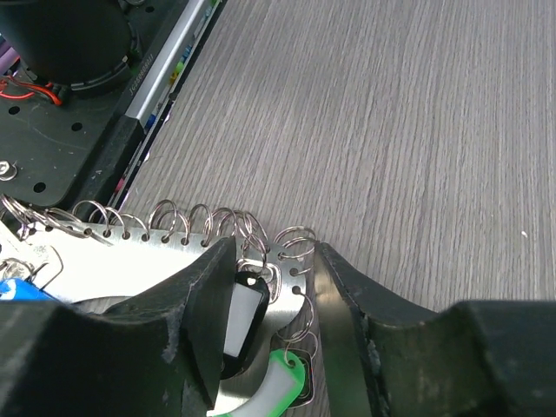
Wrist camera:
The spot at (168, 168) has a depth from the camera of 19 cm.
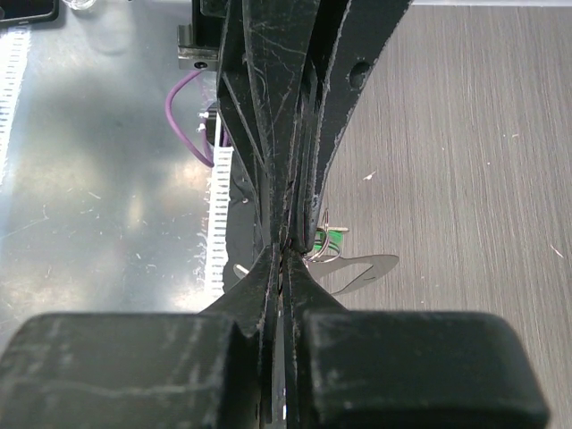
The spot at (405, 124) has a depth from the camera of 55 cm.
